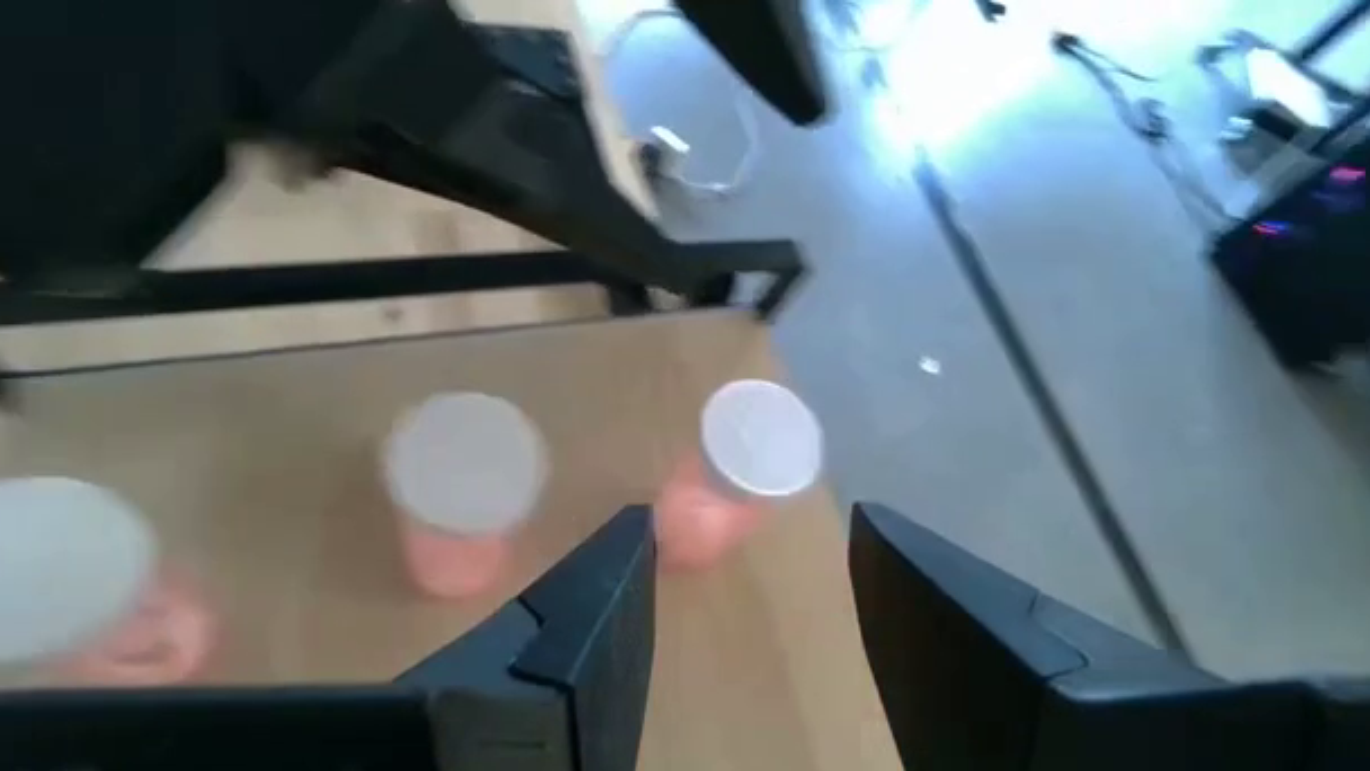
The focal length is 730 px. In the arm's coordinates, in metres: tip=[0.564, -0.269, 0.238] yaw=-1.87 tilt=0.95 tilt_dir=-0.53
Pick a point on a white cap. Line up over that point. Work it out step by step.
White cap: at (57, 542)
Going straight down, the gripper lands at: (634, 652)
Error right in the image ≈ -0.098 m
Error up in the image ≈ -0.004 m
Image right, in the arm's axes = (cos(yaw), sin(yaw)) = (cos(-1.87), sin(-1.87)) = (-0.295, -0.956)
Image up, in the arm's axes = (-sin(yaw), cos(yaw)) = (0.956, -0.295)
Move = error right · image right + error up · image up = -0.098 · (-0.295, -0.956) + (-0.004) · (0.956, -0.295) = (0.025, 0.095) m
Goal = tip + move = (0.564, -0.269) + (0.025, 0.095) = (0.589, -0.174) m
Length of the move = √(0.025² + 0.095²) = 0.098 m
Lined up already (within 0.02 m)? 0.098 ≥ 0.02, so no
